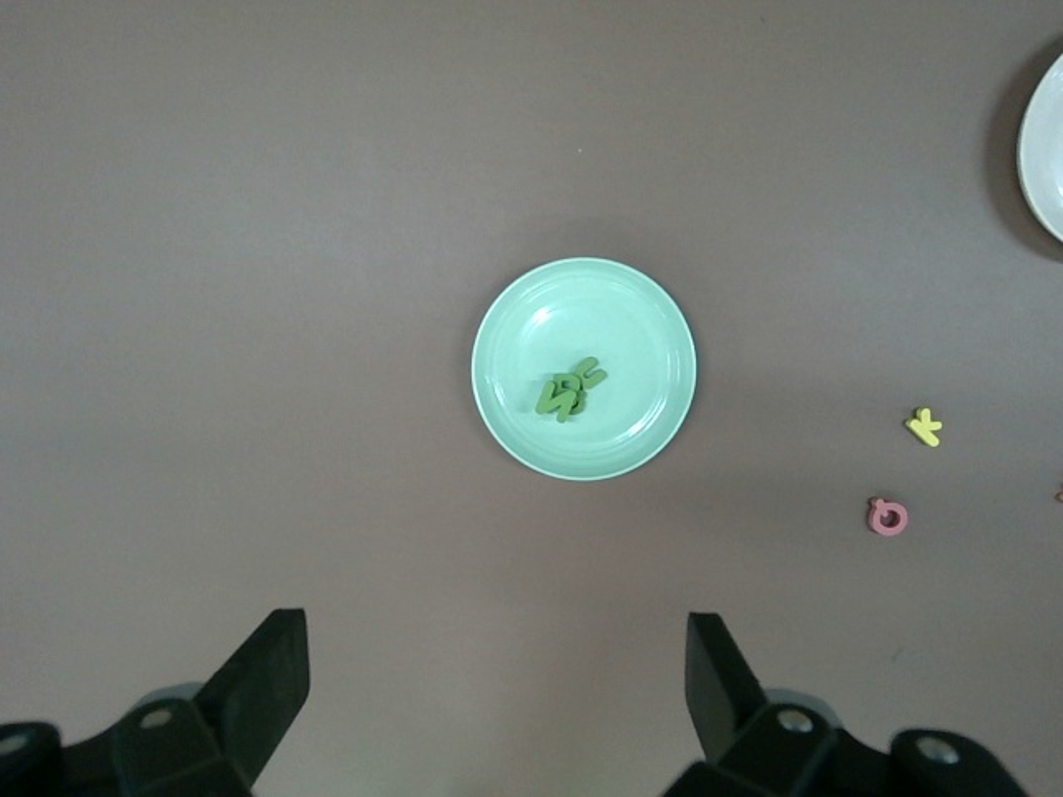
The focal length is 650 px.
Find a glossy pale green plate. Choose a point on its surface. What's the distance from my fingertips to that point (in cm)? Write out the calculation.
Where the fingertips would meet: at (496, 648), depth ≈ 16.4 cm
Glossy pale green plate: at (577, 308), depth ≈ 58.8 cm
Ahead = object depth - fingertip depth = 58.8 - 16.4 = 42.4 cm
Right of the fingertips ≈ 4.7 cm
Down from the fingertips ≈ -15.1 cm
Straight-line distance = sqrt(ahead^2 + right^2 + down^2) = sqrt(42.4^2 + 4.7^2 + (-15.1)^2) = 45.3 cm
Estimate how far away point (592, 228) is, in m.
0.582
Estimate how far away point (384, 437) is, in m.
0.621
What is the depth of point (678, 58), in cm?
55.5
